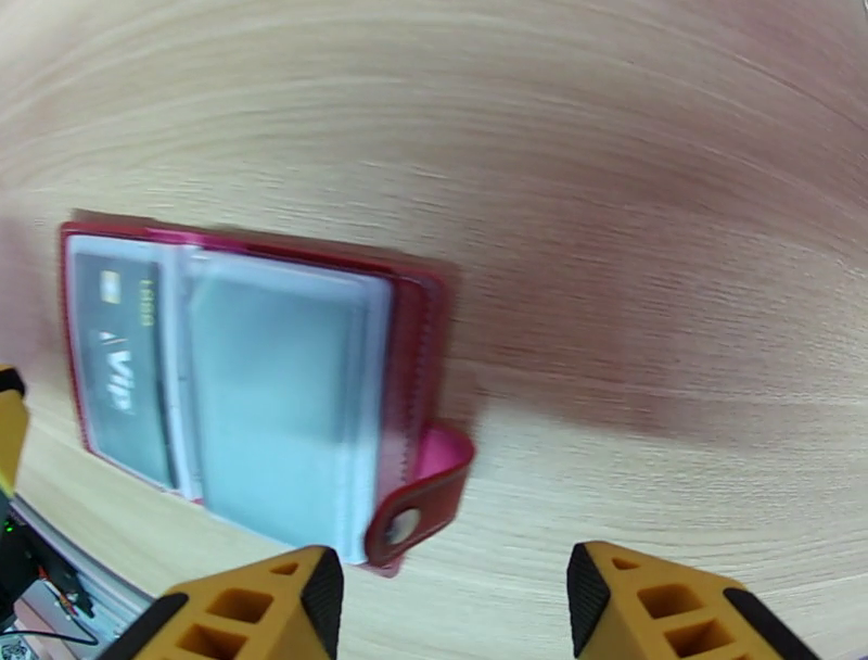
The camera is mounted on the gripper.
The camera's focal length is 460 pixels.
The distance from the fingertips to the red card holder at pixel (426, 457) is 42mm.
